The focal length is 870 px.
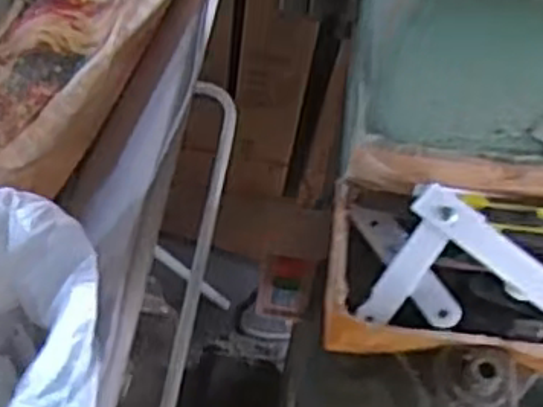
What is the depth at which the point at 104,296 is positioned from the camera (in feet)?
1.964

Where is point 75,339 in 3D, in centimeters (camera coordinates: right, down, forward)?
(-12.5, 8.7, 54.1)

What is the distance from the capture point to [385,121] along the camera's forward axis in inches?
20.39

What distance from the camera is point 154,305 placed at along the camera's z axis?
1.303m

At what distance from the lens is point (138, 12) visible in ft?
2.492

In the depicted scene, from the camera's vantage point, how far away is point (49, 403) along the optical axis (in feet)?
1.692

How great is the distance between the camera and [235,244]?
4.834 ft

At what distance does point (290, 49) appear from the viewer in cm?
132.5

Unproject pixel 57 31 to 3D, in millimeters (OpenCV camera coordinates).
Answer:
(-200, -161, 792)

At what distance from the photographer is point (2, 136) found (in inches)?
28.45

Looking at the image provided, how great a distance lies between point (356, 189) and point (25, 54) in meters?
0.382

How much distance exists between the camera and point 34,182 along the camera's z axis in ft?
2.493

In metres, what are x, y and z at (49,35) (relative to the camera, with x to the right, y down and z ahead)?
(-0.208, -0.157, 0.792)

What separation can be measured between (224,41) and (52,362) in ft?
3.097
